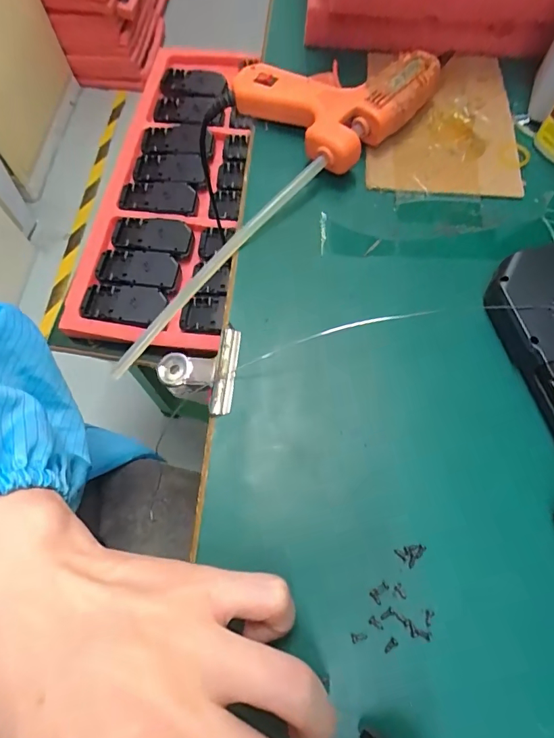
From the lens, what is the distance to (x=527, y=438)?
22.6 centimetres

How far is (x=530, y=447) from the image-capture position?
0.23m

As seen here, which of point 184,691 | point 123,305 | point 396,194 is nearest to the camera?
point 184,691

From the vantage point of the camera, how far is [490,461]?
224 mm

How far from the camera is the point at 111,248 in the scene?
627 mm

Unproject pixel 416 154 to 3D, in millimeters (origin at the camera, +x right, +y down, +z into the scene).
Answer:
(96, -148, 305)

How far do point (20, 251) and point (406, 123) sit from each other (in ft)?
3.64

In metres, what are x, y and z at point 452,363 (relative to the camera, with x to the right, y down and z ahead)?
(0.092, -0.003, 0.232)

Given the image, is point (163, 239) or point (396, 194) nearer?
point (396, 194)

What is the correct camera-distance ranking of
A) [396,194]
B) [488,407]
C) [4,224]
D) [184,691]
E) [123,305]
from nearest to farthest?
1. [184,691]
2. [488,407]
3. [396,194]
4. [123,305]
5. [4,224]

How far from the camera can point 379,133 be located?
0.980 ft

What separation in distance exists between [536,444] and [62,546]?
227mm

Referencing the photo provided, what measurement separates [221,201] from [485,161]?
437 mm

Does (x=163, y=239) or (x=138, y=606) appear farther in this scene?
(x=163, y=239)

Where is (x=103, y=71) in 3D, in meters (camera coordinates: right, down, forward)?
(-0.598, -1.030, 1.527)

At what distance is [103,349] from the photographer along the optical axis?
1.961 feet

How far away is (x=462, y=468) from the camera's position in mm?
222

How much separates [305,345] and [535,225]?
175 mm

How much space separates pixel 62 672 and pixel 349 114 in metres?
0.32

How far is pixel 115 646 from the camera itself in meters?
0.15

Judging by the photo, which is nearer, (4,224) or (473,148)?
(473,148)

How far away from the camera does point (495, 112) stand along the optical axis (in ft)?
1.05

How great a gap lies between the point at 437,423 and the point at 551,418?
56 mm
